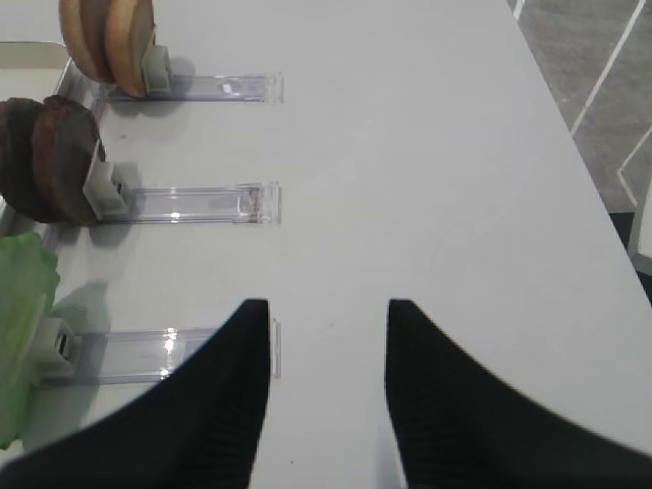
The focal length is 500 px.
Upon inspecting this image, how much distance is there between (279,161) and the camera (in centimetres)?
41.5

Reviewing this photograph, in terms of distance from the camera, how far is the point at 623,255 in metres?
0.386

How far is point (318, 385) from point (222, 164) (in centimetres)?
20.0

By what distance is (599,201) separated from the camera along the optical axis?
414mm

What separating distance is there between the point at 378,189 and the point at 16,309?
259 mm

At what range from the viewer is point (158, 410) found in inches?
2.79

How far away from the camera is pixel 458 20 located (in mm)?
563

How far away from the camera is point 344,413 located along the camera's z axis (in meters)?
0.290

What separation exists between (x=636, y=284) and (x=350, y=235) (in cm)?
21.3

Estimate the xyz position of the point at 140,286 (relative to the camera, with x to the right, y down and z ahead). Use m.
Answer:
(-0.125, 0.038, 0.331)

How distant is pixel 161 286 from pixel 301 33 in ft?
1.069

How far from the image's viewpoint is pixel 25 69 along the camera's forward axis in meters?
0.450

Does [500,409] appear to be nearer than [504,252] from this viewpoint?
Yes

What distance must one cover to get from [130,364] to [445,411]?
266mm

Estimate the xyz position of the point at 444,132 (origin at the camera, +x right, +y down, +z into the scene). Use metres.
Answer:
(0.105, -0.087, 0.453)

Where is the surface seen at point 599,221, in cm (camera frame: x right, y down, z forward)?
(21.7, -0.6, 40.2)

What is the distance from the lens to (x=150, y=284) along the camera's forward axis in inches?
13.08

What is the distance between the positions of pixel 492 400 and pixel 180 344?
26.4 cm

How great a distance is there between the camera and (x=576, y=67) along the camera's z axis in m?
1.868

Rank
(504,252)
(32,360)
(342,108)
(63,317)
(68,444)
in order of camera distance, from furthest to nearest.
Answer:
(342,108) → (504,252) → (63,317) → (32,360) → (68,444)

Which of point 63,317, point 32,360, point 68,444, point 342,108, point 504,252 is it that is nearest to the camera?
point 68,444

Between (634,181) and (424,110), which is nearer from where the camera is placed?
(424,110)
